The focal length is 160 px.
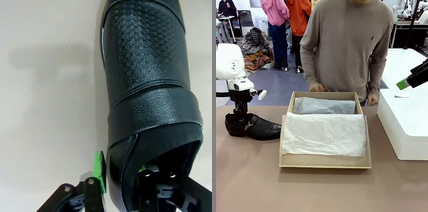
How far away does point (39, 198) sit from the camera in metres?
0.21

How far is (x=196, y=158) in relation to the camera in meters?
0.25

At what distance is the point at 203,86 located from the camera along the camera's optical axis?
0.665 ft

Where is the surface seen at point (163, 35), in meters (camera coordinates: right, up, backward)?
(0.043, 0.053, -0.109)

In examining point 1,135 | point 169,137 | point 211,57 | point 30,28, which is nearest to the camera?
point 169,137

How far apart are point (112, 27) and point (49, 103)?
0.10m

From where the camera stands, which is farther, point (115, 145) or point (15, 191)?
point (15, 191)

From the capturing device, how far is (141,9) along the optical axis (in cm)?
10.8

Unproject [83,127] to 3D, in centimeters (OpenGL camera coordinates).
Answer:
(-2.6, -2.5, -18.3)

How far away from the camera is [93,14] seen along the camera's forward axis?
0.14 meters

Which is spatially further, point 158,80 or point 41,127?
point 41,127

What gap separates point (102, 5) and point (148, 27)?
0.07 meters

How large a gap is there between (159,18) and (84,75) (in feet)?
0.31

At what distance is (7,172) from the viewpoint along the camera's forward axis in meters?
0.18

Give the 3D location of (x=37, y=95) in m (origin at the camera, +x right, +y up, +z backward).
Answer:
(-0.073, 0.011, -0.161)

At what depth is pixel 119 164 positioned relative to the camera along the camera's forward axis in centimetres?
9.9

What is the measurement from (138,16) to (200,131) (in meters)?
0.10

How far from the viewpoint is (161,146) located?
8.8cm

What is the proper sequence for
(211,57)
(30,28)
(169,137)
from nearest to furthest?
(169,137) < (30,28) < (211,57)

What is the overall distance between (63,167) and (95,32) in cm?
16.7

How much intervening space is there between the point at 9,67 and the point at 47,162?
4.92 inches

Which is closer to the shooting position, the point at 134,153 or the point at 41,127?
the point at 134,153

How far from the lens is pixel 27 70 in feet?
0.49
